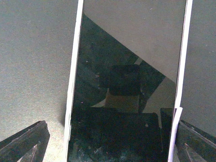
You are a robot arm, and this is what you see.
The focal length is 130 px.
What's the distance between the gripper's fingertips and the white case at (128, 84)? 0.034 meters
